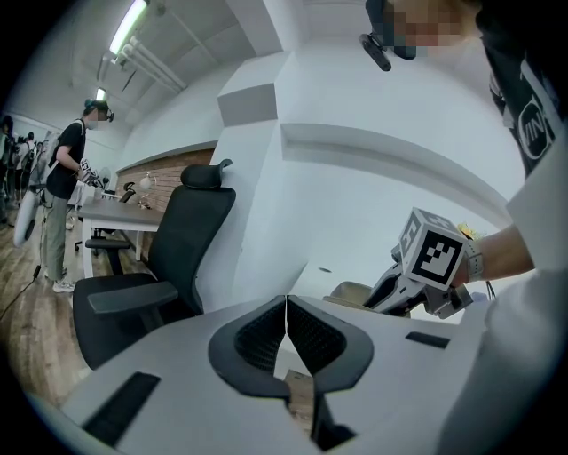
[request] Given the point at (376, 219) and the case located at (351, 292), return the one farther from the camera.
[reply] the point at (376, 219)
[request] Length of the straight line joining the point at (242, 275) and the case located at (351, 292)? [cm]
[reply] 57.4 centimetres
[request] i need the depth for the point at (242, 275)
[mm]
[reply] 683 millimetres
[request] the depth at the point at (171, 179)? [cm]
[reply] 117.1 centimetres
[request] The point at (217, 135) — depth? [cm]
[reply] 84.1 centimetres
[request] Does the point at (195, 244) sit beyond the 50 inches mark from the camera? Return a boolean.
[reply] false
